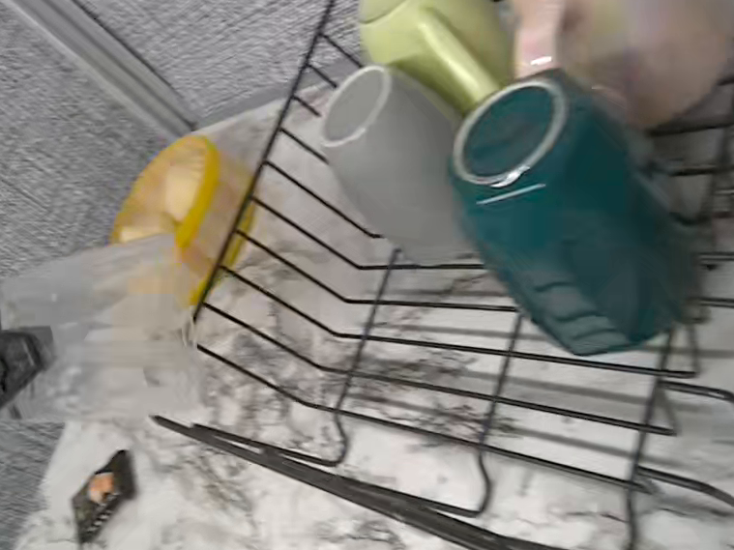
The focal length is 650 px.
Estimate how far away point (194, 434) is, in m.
0.586
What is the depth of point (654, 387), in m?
0.294
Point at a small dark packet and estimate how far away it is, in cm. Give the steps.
Pixel: (102, 491)
Edges: (75, 527), (133, 463)
Size in the image = √((133 - 75)² + (527 - 463)²) = 86 px
Actual size ≈ 8.2 cm
Depth = focal length · actual size / size in the image = 650 · 8.2 / 86 = 62.0 cm
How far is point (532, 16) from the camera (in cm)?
29.0
